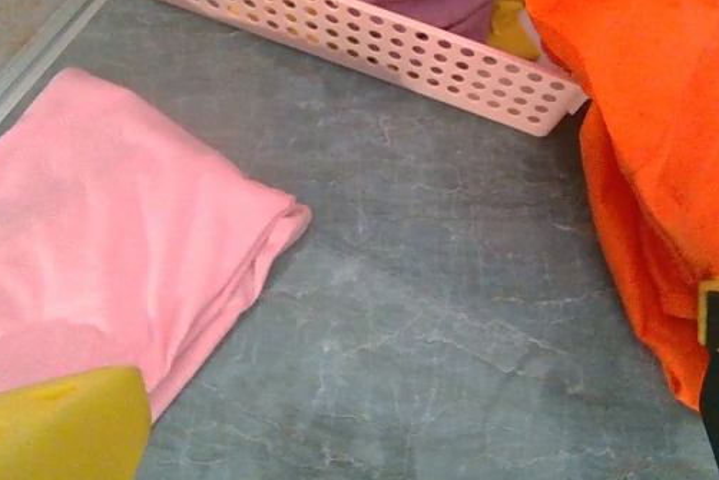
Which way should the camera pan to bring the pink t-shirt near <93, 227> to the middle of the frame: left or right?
left
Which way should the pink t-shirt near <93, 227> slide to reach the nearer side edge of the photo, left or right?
left
